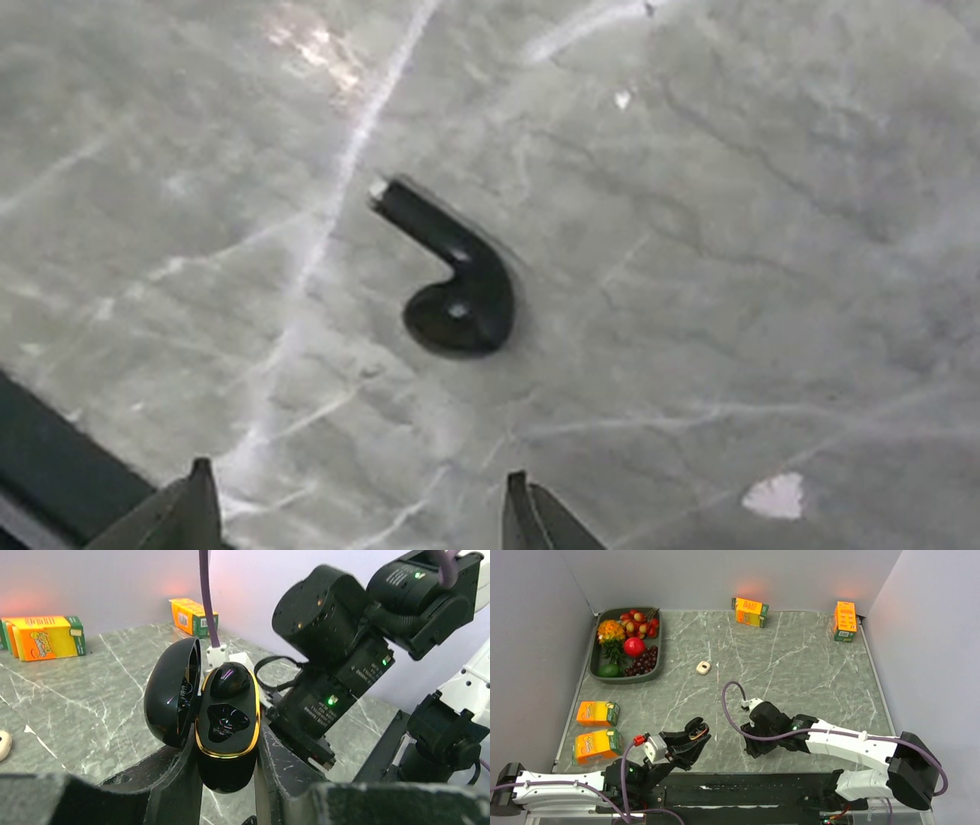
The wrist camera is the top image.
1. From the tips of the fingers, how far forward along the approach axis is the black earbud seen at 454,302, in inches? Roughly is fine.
2
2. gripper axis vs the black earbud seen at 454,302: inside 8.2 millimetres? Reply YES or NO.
NO
